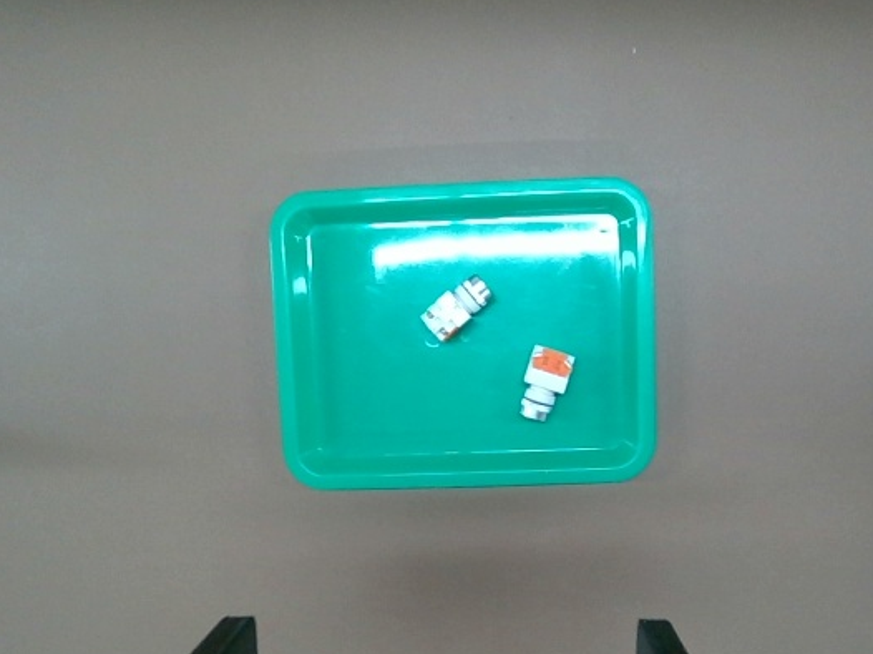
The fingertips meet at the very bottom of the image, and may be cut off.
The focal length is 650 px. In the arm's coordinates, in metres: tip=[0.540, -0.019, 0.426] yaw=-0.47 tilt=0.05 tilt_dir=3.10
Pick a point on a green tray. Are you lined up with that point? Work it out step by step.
Green tray: pixel (390, 407)
Spot straight below the gripper: (501, 406)
Error right in the picture ~ -0.103 m
Error up in the picture ~ 0.000 m
Picture right, in the arm's axes = (cos(yaw), sin(yaw)) = (cos(-0.47), sin(-0.47)) = (0.892, -0.453)
Picture up, in the arm's axes = (-sin(yaw), cos(yaw)) = (0.453, 0.892)
Move = error right * picture right + error up * picture up = -0.103 * (0.892, -0.453) + 0.000 * (0.453, 0.892) = (-0.092, 0.047) m
New position = tip + move = (0.540, -0.019) + (-0.092, 0.047) = (0.448, 0.028) m
Length of the move = sqrt((-0.092)**2 + 0.047**2) = 0.103 m
Lined up (within 0.02 m)? 0.103 >= 0.02, so no
